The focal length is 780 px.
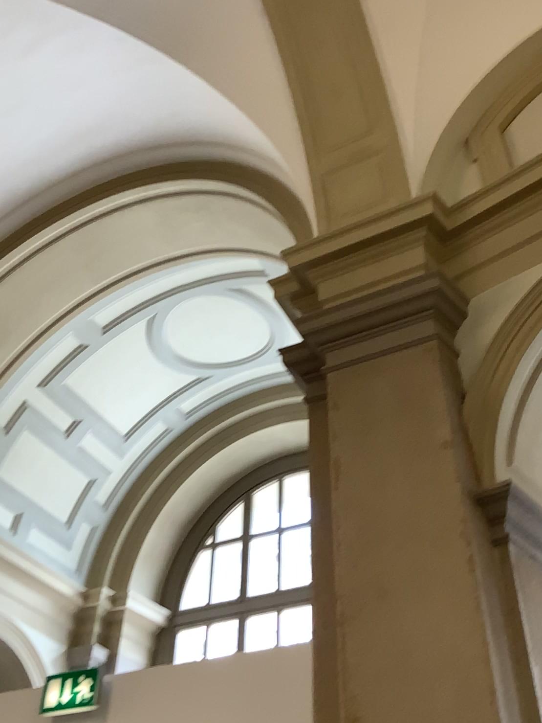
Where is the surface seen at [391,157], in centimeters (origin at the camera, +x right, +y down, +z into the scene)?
(66, -112, 424)

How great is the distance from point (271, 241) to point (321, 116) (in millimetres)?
795

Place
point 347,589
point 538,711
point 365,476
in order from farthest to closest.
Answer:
point 365,476 > point 347,589 > point 538,711

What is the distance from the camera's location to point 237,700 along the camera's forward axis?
396 centimetres

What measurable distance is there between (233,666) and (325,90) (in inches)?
127

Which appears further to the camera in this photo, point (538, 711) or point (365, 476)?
point (365, 476)

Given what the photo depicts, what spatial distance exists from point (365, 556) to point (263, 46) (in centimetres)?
312

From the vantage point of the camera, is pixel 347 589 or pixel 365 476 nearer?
pixel 347 589

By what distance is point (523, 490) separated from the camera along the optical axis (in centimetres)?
357

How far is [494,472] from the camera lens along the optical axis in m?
3.22

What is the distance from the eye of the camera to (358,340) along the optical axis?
366cm

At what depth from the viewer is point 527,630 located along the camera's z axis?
9.24 feet

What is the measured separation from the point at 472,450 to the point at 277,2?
2.94 metres

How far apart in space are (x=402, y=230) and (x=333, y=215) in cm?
57

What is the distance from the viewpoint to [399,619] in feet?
9.15

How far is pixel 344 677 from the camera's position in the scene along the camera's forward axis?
2.76 metres

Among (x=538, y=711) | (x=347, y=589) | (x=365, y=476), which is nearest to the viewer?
(x=538, y=711)

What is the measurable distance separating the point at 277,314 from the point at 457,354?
132cm

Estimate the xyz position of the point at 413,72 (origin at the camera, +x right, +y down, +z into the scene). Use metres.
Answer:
(0.80, -1.62, 4.34)

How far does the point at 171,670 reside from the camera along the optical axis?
13.9 feet

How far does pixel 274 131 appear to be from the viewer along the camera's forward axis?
4694 mm

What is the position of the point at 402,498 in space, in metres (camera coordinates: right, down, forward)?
(0.52, 0.54, 3.07)
